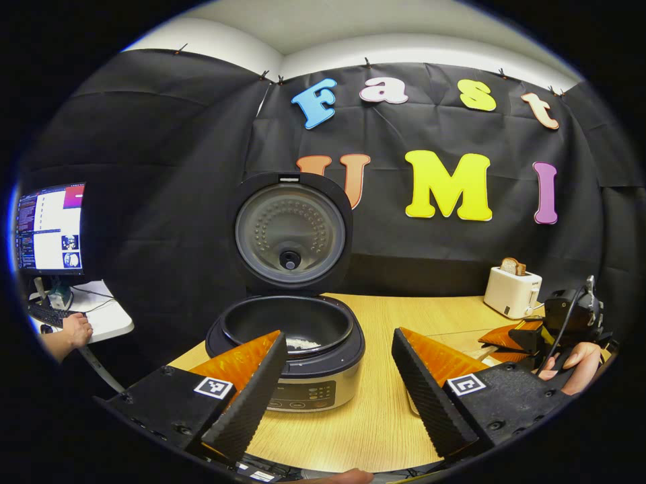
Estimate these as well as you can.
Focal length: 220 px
<question>what is distance of point (x=463, y=265) to the camera
Measure in centimetres.</question>
<answer>65.8 centimeters.</answer>
<question>Tell me the distance from the viewpoint to point (x=365, y=122). Measure in centimetres.</question>
<answer>75.0 centimeters.</answer>
<question>Is point (x=313, y=95) nearer to the camera than point (x=289, y=235), or the other way round?</question>
<answer>Point (x=289, y=235).</answer>
<question>Give me the depth of point (x=204, y=221). Measure in centimetres.</question>
<answer>81.2 centimeters.</answer>
